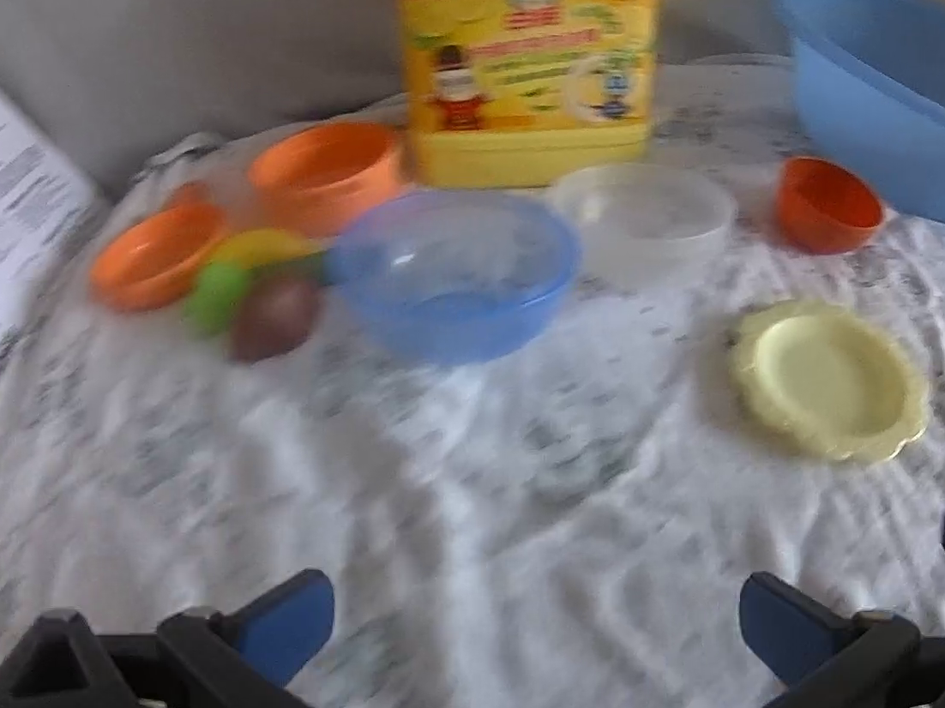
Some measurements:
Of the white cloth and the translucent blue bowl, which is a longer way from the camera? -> the translucent blue bowl
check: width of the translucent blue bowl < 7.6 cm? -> nope
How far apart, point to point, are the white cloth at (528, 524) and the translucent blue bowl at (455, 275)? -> 13 cm
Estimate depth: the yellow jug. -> 31 cm
